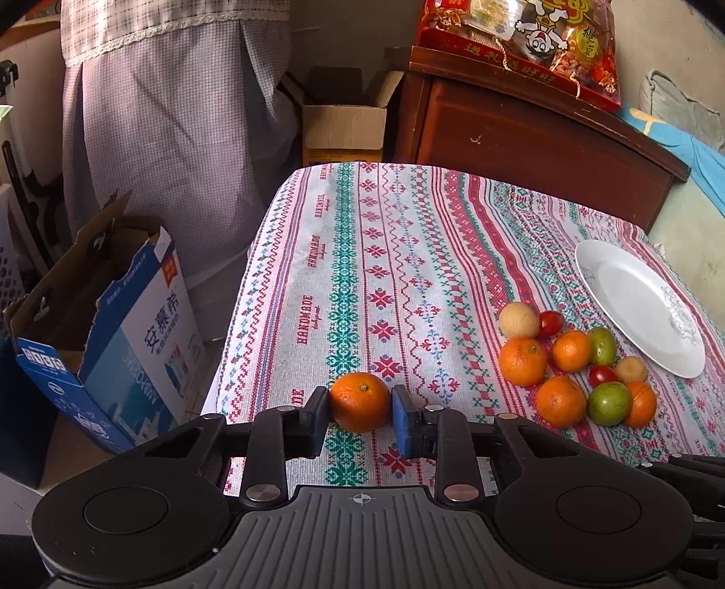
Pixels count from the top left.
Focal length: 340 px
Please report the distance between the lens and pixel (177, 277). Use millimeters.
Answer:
Close to 421 mm.
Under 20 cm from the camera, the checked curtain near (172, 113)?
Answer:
No
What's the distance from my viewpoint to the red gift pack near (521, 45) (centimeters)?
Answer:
Estimated at 39.2 cm.
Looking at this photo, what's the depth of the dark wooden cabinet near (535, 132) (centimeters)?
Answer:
33.5 cm from the camera.
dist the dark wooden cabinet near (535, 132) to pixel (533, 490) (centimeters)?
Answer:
Around 42.1 cm.
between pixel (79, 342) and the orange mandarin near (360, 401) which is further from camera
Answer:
That would be pixel (79, 342).
